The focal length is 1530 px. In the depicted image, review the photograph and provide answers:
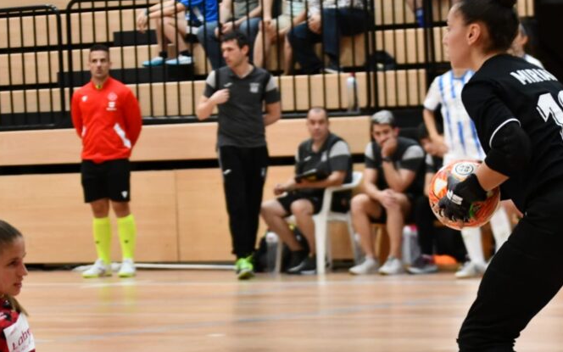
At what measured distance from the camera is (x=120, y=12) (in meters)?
18.2

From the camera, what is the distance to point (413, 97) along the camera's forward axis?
1677cm

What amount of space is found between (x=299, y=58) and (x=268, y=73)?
2.20 meters

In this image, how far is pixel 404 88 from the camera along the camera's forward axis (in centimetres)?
1682

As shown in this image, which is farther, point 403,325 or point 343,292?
point 343,292

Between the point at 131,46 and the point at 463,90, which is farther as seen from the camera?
the point at 131,46

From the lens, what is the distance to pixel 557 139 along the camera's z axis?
4523mm

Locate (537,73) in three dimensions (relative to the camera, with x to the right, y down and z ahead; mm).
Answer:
(775, -311, 4615)

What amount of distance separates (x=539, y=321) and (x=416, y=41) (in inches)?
308

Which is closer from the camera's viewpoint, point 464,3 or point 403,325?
point 464,3

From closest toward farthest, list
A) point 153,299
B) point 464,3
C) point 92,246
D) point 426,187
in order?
1. point 464,3
2. point 153,299
3. point 426,187
4. point 92,246

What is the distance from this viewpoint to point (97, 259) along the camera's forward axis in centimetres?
1723

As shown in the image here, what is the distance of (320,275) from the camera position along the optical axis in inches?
603

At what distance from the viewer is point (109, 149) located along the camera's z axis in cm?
1589

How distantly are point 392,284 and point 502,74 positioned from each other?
8.95m

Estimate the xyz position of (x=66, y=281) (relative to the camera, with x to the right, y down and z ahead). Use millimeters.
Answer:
(-2214, 1084, 15793)

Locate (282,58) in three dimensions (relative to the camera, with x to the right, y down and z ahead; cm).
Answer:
(2, -139, 1814)

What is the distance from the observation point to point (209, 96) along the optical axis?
50.6 ft

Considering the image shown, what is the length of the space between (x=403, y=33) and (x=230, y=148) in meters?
2.98

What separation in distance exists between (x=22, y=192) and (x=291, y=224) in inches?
152

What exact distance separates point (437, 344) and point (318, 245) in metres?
7.23

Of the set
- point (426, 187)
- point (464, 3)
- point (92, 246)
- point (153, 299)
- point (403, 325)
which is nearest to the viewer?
point (464, 3)

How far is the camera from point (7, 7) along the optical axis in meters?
20.4
